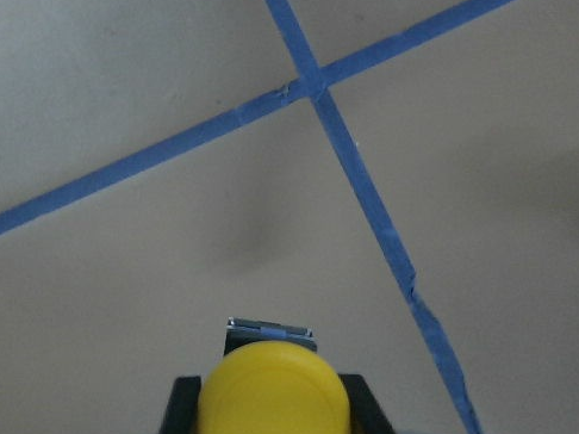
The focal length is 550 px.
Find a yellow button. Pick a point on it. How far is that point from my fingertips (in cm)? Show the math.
Where the fingertips would meet: pixel (267, 410), depth ~ 16.0 cm
Yellow button: pixel (273, 404), depth ~ 13.9 cm
Forward = object depth - fingertip depth = 13.9 - 16.0 = -2.1 cm
Right of the fingertips ~ 0.0 cm
Down from the fingertips ~ -0.9 cm
Distance = sqrt(forward**2 + right**2 + down**2) = sqrt((-2.1)**2 + 0.0**2 + (-0.9)**2) = 2.3 cm
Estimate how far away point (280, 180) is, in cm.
26.8
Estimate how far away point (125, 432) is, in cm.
26.9
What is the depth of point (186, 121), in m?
0.27
